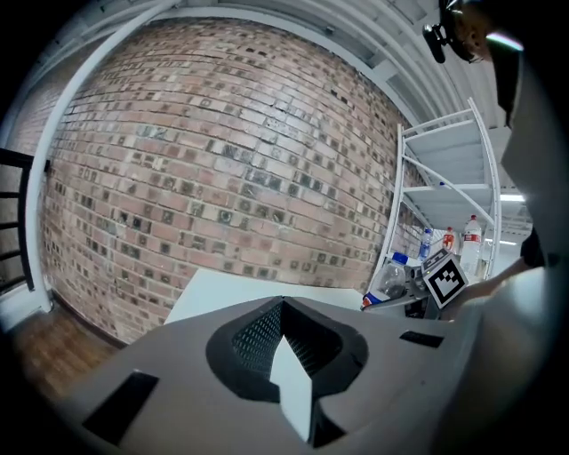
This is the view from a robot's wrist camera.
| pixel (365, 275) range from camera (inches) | 29 |
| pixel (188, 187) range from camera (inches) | 16 |
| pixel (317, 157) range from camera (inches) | 22 |
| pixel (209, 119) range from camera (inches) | 16 |
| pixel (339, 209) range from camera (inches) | 24 |
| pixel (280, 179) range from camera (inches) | 20 |
